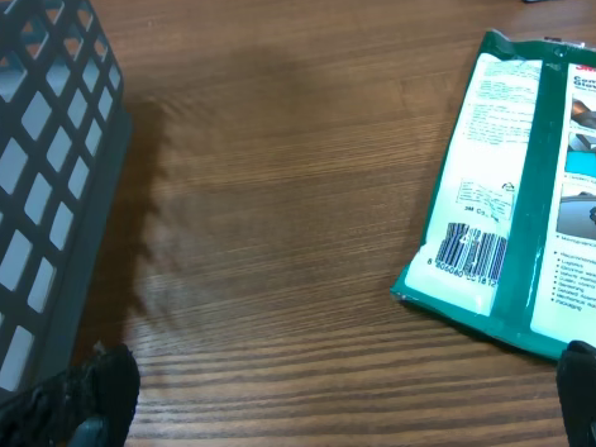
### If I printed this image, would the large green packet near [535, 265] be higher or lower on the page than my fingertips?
higher

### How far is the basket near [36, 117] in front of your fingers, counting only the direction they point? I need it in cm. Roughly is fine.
14 cm

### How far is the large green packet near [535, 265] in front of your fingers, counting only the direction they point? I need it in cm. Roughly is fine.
12 cm

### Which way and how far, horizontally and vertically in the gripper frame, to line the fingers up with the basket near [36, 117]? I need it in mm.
162 mm left, then 28 mm up

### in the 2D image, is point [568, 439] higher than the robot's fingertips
no

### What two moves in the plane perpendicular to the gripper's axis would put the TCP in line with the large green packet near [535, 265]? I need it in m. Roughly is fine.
0.10 m right, then 0.05 m down

